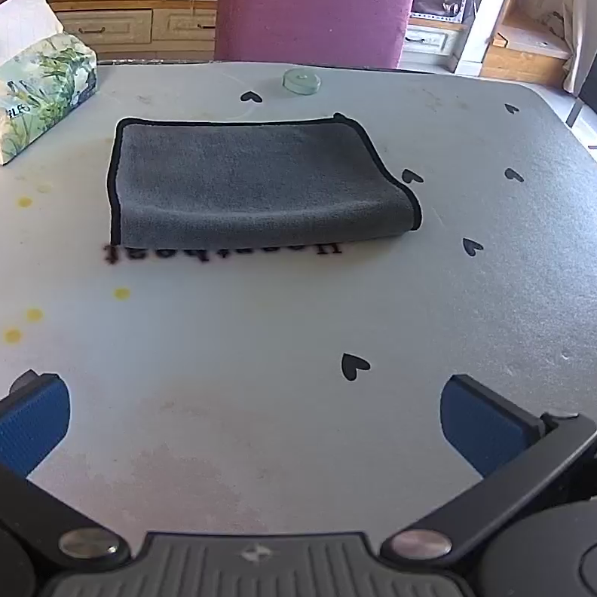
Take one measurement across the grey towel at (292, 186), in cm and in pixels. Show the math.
Physical size ≈ 30.0 cm
Endpoints: (108, 191), (407, 184)
Size in the image = sqrt((407 - 108)^2 + (191 - 184)^2) = 299 px
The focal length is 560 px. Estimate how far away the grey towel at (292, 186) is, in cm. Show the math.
Distance = focal length * physical size / size in the image = 560 * 30.0 / 299 = 56.2 cm
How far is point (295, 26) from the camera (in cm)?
194.2
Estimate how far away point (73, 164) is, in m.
0.560
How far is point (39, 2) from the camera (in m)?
0.572
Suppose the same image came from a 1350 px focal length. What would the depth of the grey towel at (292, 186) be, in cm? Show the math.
Distance = focal length * physical size / size in the image = 1350 * 30.0 / 299 = 135.5 cm
